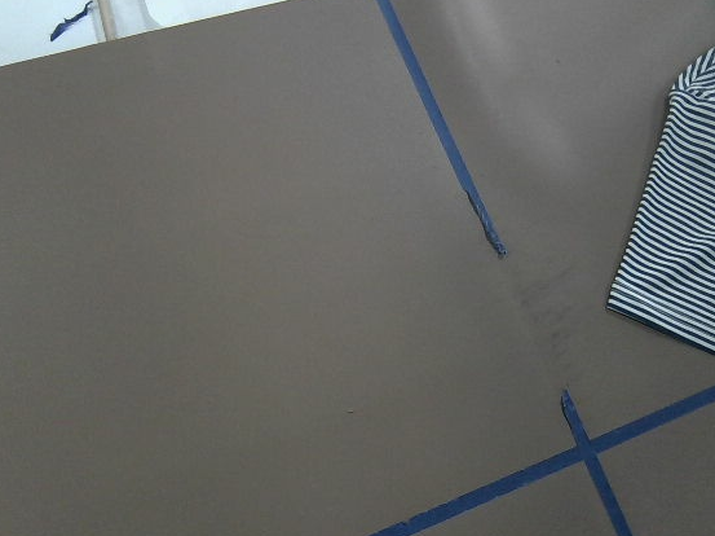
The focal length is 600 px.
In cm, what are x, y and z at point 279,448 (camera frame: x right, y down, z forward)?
(-5.0, 11.6, 38.5)

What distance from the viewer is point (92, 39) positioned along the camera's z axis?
1.812 feet

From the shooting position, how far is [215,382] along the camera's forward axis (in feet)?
1.28

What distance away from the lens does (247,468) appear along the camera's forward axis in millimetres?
379

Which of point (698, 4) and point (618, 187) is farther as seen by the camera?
point (698, 4)

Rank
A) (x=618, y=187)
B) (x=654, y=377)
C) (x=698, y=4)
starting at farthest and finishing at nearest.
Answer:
(x=698, y=4) → (x=618, y=187) → (x=654, y=377)

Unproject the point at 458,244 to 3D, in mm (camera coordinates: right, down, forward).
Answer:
(74, -18, 444)

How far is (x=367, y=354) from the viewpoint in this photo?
411 millimetres

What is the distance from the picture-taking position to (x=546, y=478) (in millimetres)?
403

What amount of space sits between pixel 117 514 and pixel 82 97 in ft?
0.95

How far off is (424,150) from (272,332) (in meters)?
0.18

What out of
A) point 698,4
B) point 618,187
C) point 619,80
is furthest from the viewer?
point 698,4

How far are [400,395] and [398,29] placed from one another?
0.29 m

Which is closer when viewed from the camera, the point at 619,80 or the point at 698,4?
the point at 619,80

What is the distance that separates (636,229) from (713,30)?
8.57 inches

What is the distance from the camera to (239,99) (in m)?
0.45

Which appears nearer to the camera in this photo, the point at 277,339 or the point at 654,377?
the point at 277,339

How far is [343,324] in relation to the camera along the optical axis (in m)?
0.41

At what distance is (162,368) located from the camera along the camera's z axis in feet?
1.28

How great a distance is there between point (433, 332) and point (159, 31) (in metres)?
0.31

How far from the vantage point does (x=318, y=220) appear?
0.43 m

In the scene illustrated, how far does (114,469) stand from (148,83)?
275mm

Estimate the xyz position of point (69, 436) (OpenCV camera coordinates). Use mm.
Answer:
(-180, 106, 370)
